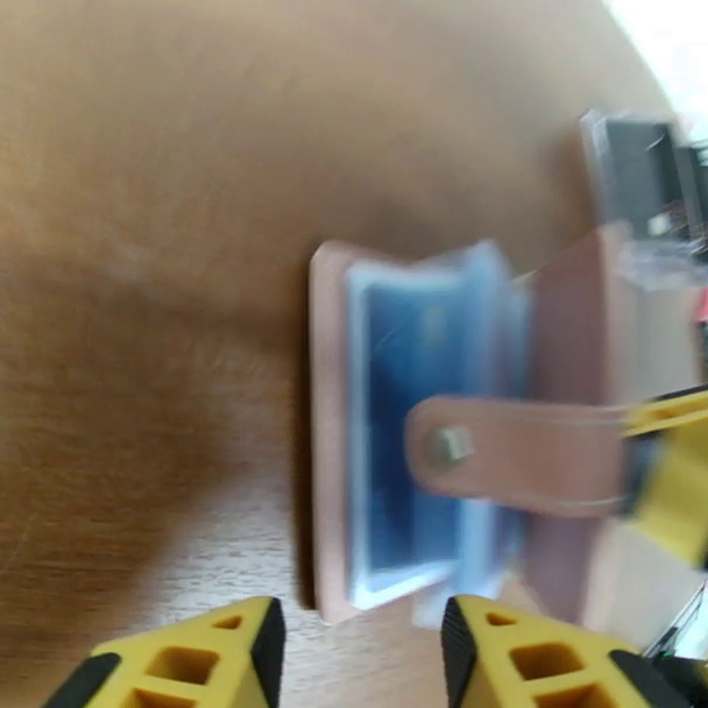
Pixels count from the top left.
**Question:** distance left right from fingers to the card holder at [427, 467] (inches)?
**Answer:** Maybe 0.4in to the right.

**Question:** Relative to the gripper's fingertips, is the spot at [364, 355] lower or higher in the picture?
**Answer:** In the picture, the spot at [364, 355] appears higher than the gripper's fingertips.

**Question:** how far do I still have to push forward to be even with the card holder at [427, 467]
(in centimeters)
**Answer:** 3.2cm.

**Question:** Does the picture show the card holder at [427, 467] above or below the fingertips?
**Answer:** In the picture, the card holder at [427, 467] is above the fingertips.

